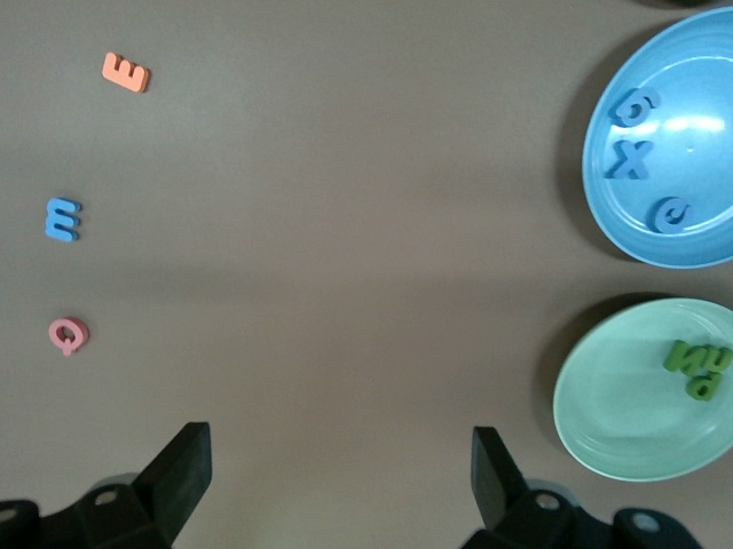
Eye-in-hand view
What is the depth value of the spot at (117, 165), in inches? That's 15.0 inches.
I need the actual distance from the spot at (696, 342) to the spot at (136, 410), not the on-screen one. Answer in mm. Close to 560 millimetres.
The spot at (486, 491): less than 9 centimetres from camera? nope
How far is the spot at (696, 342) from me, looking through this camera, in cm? Somewhere near 41.9 centimetres.
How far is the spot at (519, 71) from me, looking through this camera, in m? About 0.356 metres from the camera.
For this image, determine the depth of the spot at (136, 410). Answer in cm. 45.8 centimetres.
